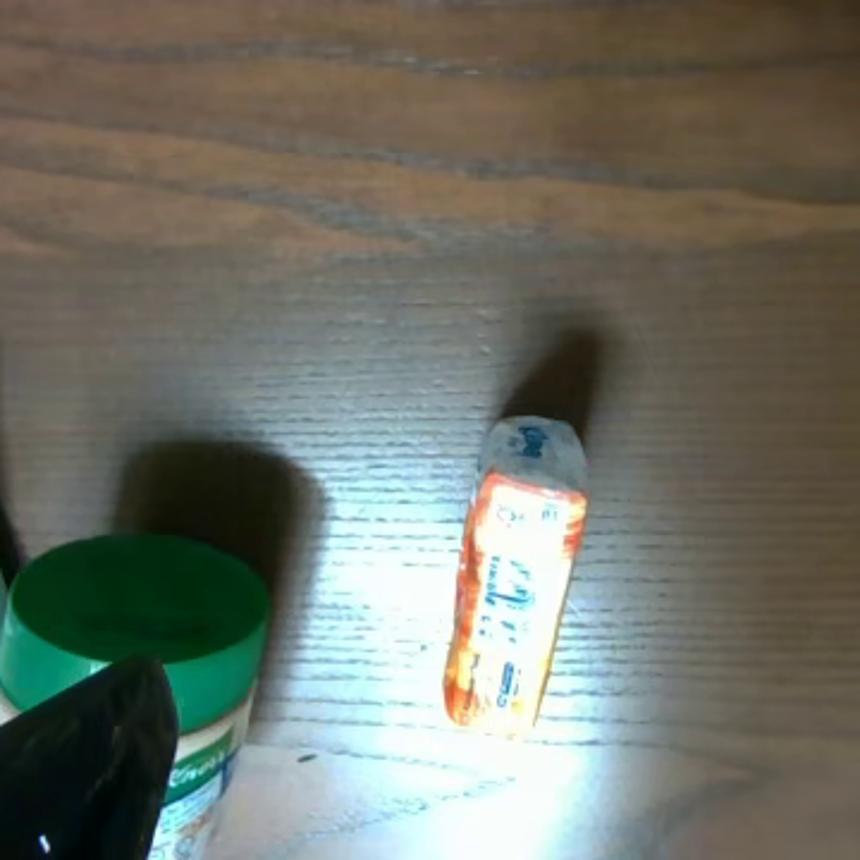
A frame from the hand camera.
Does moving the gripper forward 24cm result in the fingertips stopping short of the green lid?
no
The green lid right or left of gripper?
left
